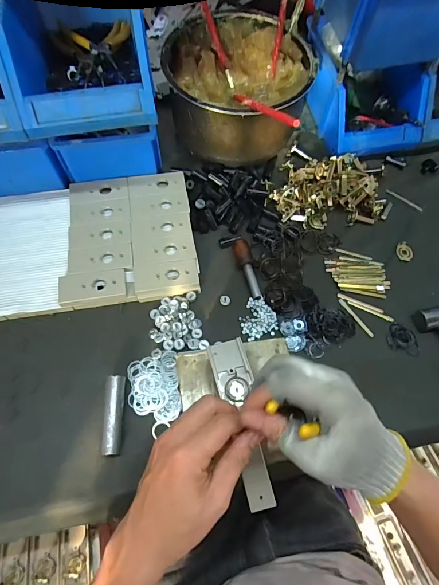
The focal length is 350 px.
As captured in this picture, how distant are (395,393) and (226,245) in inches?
12.70

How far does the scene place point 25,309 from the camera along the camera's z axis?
498mm

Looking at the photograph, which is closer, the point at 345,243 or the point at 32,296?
the point at 32,296

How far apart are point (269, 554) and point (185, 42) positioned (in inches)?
30.35

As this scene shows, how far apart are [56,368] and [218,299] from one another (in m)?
0.24

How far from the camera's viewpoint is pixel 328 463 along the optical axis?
0.27 meters

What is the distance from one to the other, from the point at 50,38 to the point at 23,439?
55.1 centimetres

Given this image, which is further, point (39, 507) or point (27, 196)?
point (27, 196)

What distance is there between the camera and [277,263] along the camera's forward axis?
1.753ft

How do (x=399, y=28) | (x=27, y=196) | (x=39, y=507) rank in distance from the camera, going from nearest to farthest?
1. (x=39, y=507)
2. (x=399, y=28)
3. (x=27, y=196)

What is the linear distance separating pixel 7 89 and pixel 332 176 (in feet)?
1.52

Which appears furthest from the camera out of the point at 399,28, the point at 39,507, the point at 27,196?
the point at 27,196

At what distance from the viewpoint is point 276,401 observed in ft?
0.92

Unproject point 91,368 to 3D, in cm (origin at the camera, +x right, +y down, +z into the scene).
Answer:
(-17.5, 10.4, 47.8)

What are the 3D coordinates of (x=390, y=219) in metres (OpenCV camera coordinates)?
(0.283, -0.122, 0.585)

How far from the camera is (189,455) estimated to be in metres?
0.28

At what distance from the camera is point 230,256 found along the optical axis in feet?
1.82

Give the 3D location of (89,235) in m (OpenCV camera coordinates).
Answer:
(-0.198, -0.087, 0.534)

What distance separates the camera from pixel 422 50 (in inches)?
20.15

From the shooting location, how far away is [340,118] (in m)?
0.58

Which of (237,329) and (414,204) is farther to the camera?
(414,204)

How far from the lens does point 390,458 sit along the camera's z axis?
0.948ft

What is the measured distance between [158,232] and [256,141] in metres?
0.21
